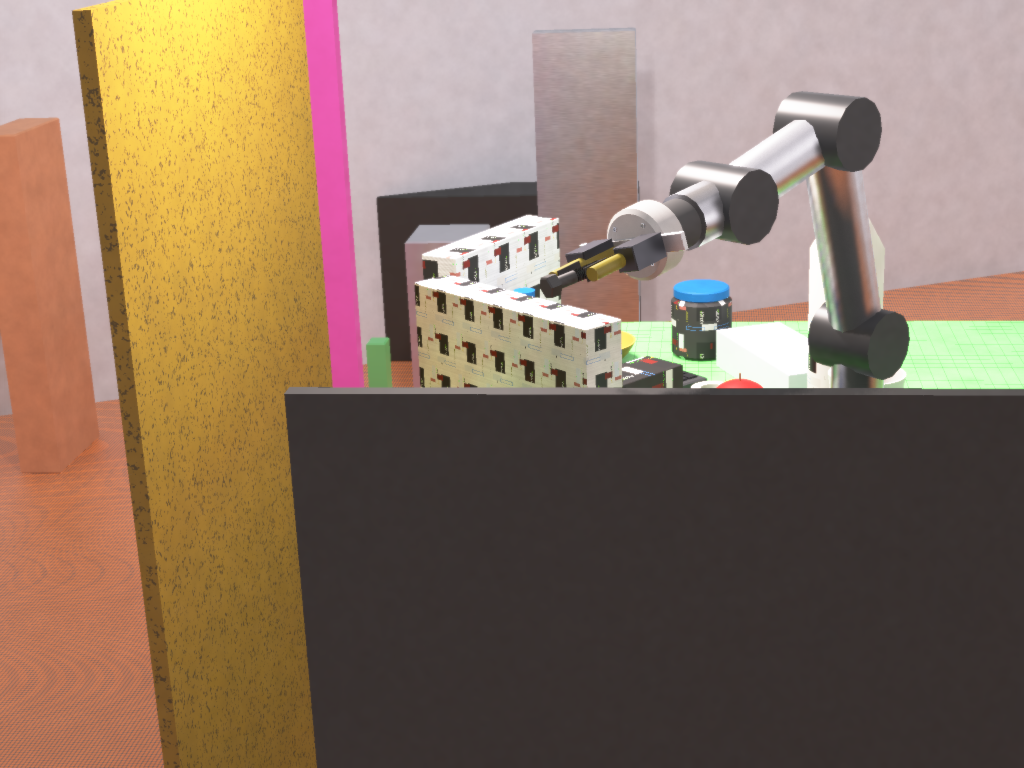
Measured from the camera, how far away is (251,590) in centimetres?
213.1

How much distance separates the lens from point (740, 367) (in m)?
2.165

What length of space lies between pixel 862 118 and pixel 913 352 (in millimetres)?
770

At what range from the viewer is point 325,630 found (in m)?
1.580

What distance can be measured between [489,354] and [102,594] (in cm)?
203.4

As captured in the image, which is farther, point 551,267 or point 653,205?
point 551,267

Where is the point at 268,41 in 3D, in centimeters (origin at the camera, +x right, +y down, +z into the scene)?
(-34.0, -47.8, 220.8)

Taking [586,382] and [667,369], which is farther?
[667,369]

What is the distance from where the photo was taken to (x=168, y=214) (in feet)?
5.923

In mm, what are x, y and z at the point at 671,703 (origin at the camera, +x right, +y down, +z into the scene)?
(157, 315, 1559)

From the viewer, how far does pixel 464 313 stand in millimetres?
1854

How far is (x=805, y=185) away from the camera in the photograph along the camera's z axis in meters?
5.569

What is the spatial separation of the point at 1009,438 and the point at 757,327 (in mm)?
817

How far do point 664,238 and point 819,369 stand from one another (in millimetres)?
555

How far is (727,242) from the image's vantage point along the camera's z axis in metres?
5.525

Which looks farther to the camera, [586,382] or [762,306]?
[762,306]

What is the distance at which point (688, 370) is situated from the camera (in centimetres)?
223.0

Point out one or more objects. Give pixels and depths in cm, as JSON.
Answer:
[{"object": "jar", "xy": [699, 318], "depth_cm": 224.3}]
